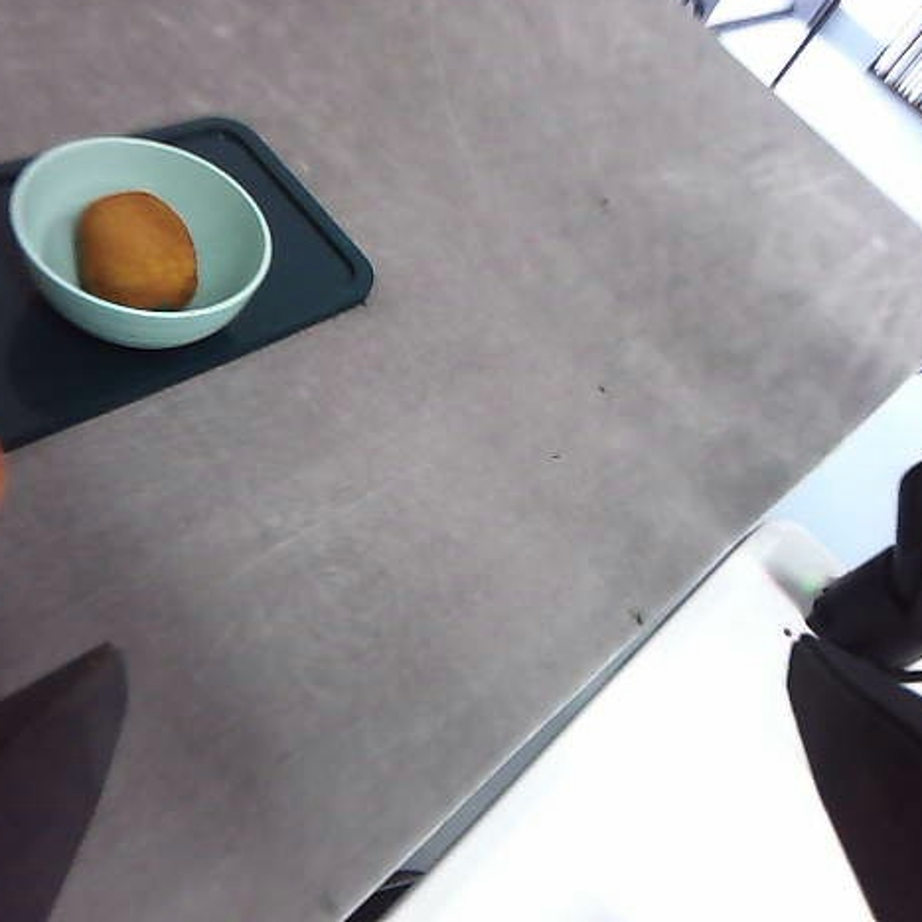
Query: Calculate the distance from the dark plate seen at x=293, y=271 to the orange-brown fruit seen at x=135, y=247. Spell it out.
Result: eleven centimetres
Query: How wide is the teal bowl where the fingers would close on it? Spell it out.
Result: twelve centimetres
